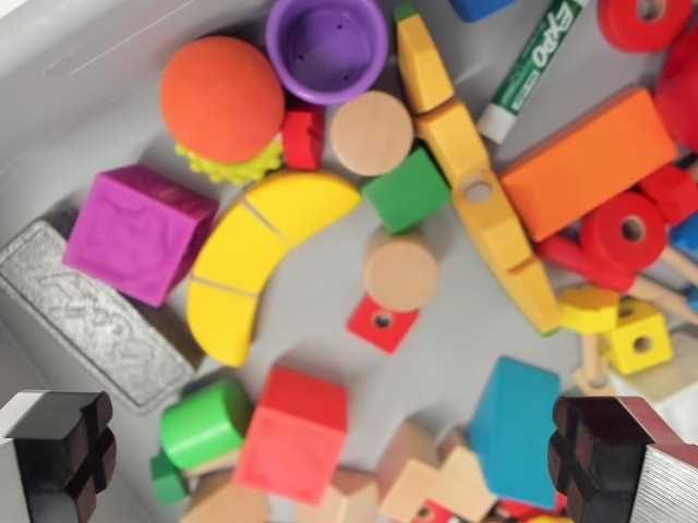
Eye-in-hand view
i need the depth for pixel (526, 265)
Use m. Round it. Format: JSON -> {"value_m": 0.31}
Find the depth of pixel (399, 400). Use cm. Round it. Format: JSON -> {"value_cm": 38}
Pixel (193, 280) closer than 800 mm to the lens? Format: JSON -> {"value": true}
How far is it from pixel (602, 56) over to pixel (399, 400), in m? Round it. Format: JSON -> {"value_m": 0.25}
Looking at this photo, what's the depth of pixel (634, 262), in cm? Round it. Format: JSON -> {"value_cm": 32}
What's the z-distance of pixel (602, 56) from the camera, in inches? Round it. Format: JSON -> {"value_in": 12}
